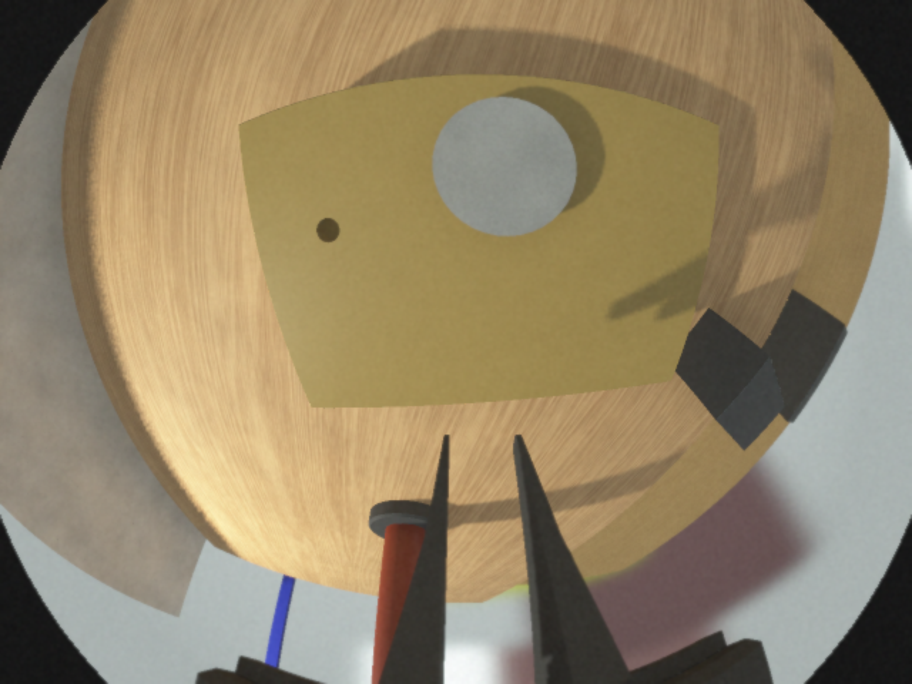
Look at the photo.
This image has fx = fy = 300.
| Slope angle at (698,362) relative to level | 90° |
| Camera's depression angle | 59° |
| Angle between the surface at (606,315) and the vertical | 90° |
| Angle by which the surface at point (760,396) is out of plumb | 90° |
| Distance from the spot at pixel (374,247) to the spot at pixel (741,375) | 9.2 inches |
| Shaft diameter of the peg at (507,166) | 1.9 inches |
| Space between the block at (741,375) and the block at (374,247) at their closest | 2.0 inches |
